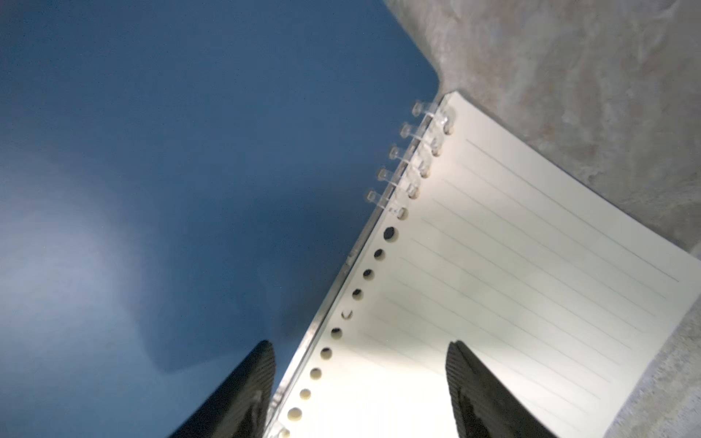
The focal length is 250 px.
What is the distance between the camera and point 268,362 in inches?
3.51

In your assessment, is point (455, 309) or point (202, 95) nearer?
point (202, 95)

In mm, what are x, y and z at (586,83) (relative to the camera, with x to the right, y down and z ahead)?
(105, -57, 112)

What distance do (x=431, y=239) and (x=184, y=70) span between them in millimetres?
117

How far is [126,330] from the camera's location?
0.105m

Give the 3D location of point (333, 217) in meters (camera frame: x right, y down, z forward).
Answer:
(-0.010, 0.001, 0.109)

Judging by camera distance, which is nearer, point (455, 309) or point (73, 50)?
point (73, 50)

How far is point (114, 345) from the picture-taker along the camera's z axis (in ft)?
0.347

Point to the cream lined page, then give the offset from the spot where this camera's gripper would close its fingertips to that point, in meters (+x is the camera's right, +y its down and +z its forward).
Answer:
(531, 265), offset (0.087, -0.028, 0.027)

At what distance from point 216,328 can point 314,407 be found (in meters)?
0.060

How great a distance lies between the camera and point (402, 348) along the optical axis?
122 millimetres

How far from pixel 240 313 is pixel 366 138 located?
0.092 metres

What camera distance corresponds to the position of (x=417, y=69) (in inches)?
4.03

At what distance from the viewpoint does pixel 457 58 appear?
0.347 feet

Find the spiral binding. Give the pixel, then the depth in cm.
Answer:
(401, 162), 10.8 cm

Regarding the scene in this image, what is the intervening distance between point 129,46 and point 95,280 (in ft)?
0.275

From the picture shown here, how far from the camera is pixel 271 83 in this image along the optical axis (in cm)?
9.1

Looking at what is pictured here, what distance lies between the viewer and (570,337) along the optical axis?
5.06 inches
